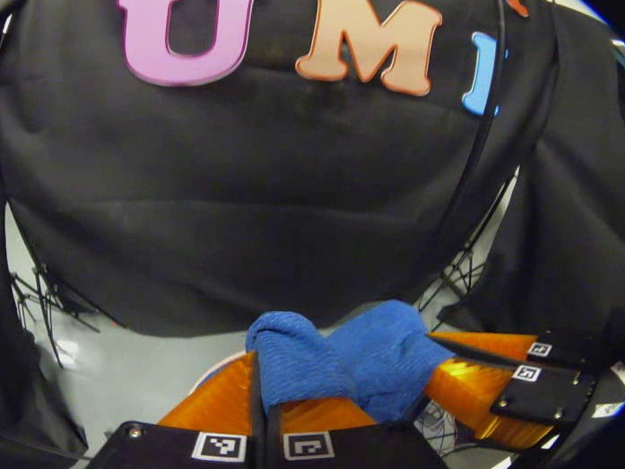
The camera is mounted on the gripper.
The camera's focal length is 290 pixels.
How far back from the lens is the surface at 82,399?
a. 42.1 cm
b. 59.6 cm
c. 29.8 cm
b.
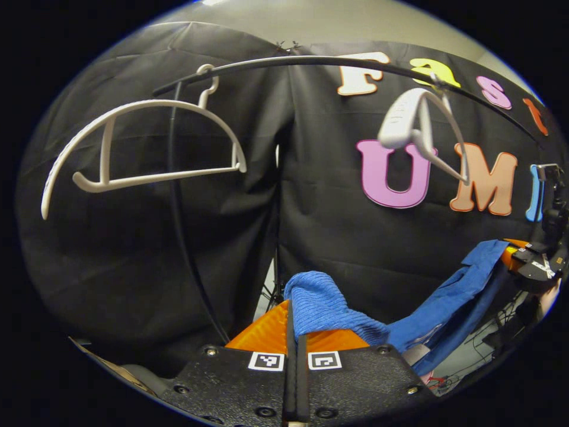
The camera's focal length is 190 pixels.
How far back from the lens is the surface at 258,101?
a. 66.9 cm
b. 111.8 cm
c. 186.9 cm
a.
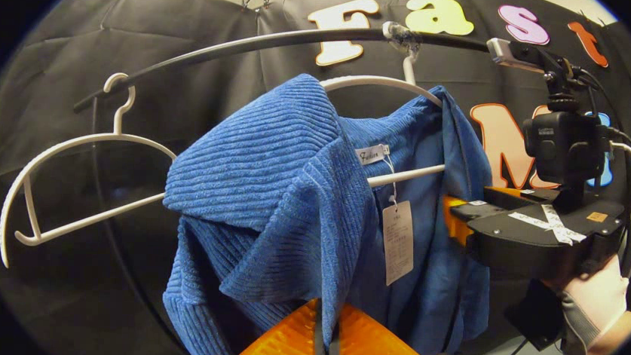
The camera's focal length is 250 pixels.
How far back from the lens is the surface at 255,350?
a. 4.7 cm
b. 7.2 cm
b.
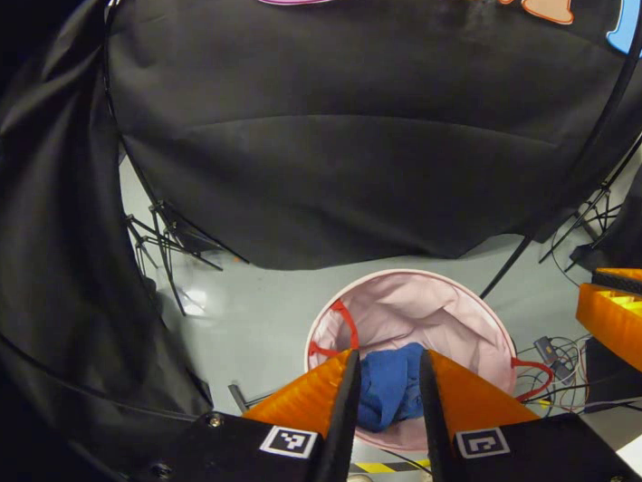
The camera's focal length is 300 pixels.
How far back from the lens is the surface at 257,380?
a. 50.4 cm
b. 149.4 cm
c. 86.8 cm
c.
